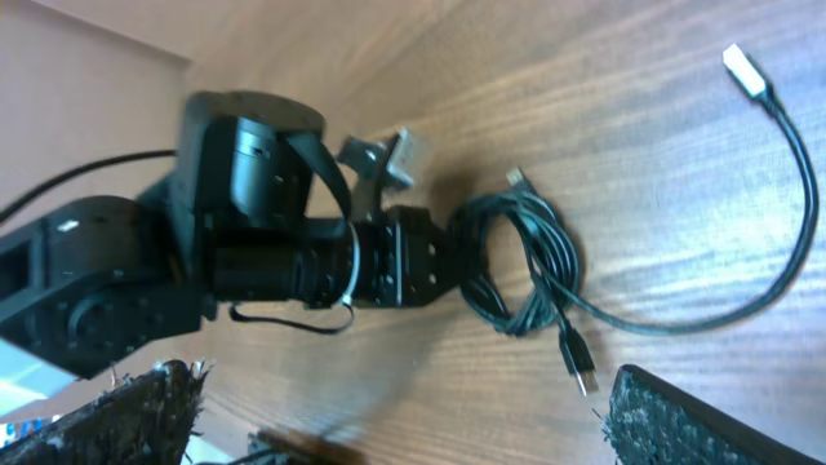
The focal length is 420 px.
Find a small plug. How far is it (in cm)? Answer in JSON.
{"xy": [572, 342], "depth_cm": 28.5}
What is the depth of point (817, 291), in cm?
21.1
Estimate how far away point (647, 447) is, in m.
0.08
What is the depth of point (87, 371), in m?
0.21
